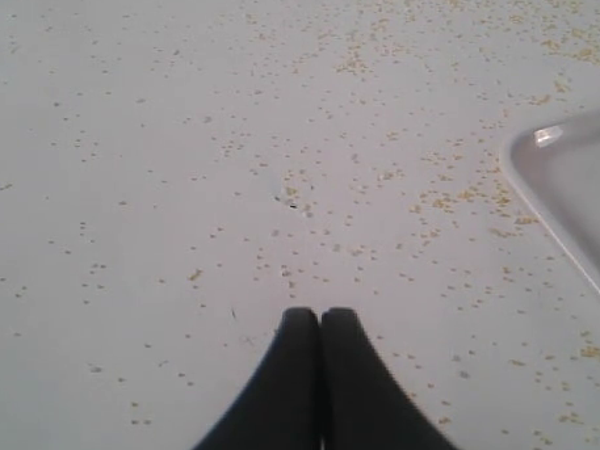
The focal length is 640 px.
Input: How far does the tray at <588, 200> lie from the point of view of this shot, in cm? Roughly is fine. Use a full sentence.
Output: The z-distance from the camera to the tray at <588, 200> is 31 centimeters.
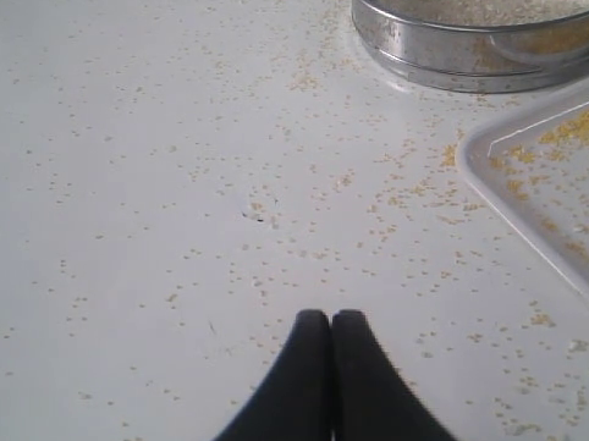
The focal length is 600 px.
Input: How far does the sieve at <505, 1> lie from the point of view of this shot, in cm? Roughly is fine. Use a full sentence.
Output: The z-distance from the camera to the sieve at <505, 1> is 42 centimeters.
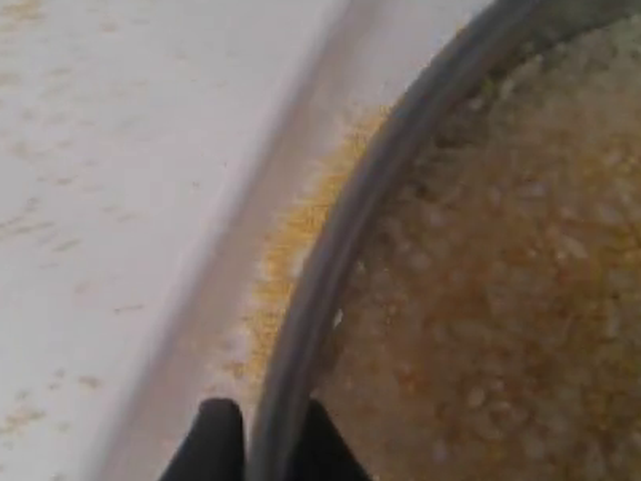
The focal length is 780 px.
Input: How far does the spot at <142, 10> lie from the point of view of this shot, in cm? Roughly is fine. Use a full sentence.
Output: The z-distance from the camera to the spot at <142, 10> is 22 centimeters.
